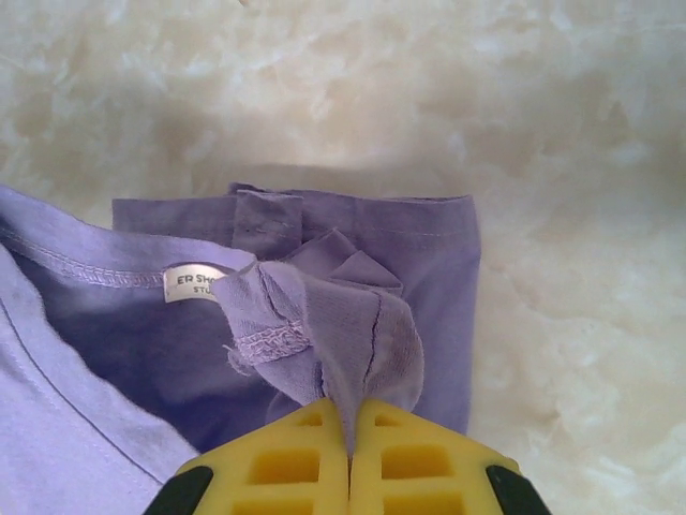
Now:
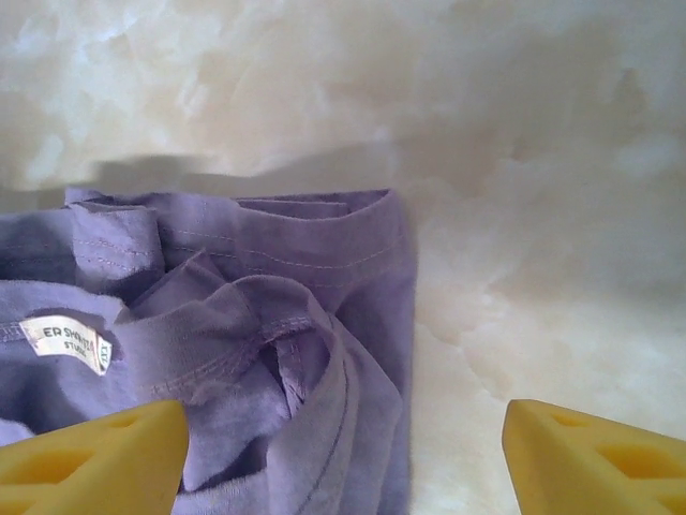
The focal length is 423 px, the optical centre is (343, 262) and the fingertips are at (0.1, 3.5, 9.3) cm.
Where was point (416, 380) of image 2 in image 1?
[477, 301]
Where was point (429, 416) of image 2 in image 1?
[485, 322]
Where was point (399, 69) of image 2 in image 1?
[468, 96]
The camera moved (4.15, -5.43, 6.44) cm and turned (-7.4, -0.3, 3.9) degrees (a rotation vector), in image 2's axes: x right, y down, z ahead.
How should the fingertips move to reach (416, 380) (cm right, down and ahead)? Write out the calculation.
Same point in image 1: (477, 301)
Lens distortion: small
Corrected for the turn = (477, 301) rotated by (7.4, 0.3, -3.9) degrees = (480, 237)
Shift in y = 237 - 380 = -143 px
Pixels from centre = 237 - 262 = -25 px
Depth = (focal length * move down - pixels from centre * move ahead) / shift = (423 * (-5.43) - (-25) * 6.44) / (-143) = (-2296.89 - (-161)) / (-143) = -2135.89 / (-143) = 14.9 cm
Right of the camera = (x - centre x) * depth / focal length = (416 - 343) * 14.9 / 423 = 2.6 cm
Down from the camera = (y - centre y) * depth / focal length = (380 - 262) * 14.9 / 423 = 4.2 cm
From the fingertips = (right, down, depth) - fingertips = (2.6, 4.2, 14.9) - (0.1, 3.5, 9.3) = (2.5, 0.7, 5.6) cm
Between the fingers? no
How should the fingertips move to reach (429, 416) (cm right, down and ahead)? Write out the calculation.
Same point in image 1: (485, 322)
Lens distortion: small
Corrected for the turn = (485, 322) rotated by (7.4, 0.3, -3.9) degrees = (488, 257)
Shift in y = 257 - 416 = -159 px
Pixels from centre = 257 - 262 = -5 px
Depth = (focal length * move down - pixels from centre * move ahead) / shift = (423 * (-5.43) - (-5) * 6.44) / (-159) = (-2296.89 - (-32.2)) / (-159) = -2264.69 / (-159) = 14.2 cm
Right of the camera = (x - centre x) * depth / focal length = (429 - 343) * 14.2 / 423 = 2.9 cm
Down from the camera = (y - centre y) * depth / focal length = (416 - 262) * 14.2 / 423 = 5.2 cm
From the fingertips = (right, down, depth) - fingertips = (2.9, 5.2, 14.2) - (0.1, 3.5, 9.3) = (2.8, 1.7, 4.9) cm
Between the fingers? no
